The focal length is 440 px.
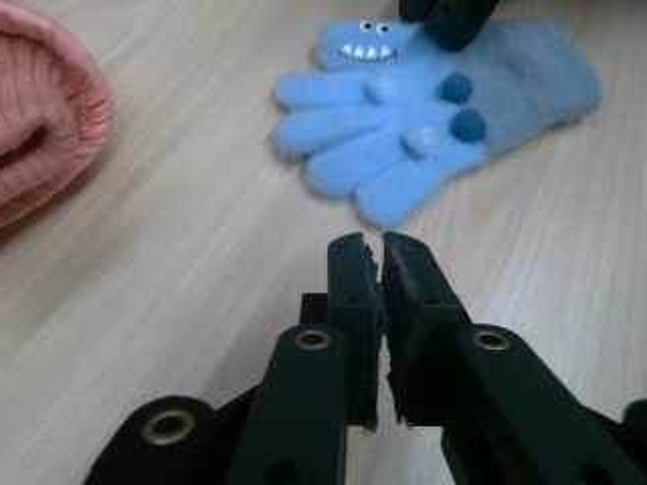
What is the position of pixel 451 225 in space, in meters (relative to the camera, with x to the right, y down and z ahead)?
(0.046, -0.006, 0.156)

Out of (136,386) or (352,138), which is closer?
(136,386)

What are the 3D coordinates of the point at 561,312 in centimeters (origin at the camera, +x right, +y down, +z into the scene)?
(8.0, 2.3, 14.4)

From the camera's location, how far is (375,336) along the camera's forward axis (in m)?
0.073

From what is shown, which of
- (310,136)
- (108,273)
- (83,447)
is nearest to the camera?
(83,447)

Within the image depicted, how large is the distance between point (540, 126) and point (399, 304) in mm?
134

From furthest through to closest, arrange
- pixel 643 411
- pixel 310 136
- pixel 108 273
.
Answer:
1. pixel 310 136
2. pixel 108 273
3. pixel 643 411

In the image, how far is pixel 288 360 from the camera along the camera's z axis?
0.063 m

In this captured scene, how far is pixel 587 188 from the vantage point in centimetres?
17.0

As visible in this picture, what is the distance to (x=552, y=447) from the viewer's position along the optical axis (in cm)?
4.8

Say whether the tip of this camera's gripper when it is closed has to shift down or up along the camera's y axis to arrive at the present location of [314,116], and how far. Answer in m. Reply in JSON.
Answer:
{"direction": "up", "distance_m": 0.054}

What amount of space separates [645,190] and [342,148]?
0.126 metres

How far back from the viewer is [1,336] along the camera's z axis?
0.409 ft

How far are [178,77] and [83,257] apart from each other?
0.082 metres

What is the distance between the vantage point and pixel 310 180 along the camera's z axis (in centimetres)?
15.7

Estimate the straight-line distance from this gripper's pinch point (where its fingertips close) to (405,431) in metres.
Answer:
0.048

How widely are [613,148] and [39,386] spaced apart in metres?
0.224

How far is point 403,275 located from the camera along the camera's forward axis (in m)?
0.082

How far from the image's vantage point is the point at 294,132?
15.7cm

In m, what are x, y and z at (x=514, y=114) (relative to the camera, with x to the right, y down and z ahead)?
(0.077, -0.051, 0.173)

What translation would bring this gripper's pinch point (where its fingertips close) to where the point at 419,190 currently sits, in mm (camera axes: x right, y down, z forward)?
(21, -26, 41)

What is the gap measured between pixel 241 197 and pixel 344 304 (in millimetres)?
90

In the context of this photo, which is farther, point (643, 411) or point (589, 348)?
point (589, 348)

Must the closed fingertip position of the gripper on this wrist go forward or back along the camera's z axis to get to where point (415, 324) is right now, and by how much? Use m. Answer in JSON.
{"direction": "back", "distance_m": 0.040}

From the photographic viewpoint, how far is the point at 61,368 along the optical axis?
12.2 cm

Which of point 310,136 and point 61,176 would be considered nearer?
point 61,176

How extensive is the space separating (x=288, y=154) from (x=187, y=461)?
128 mm
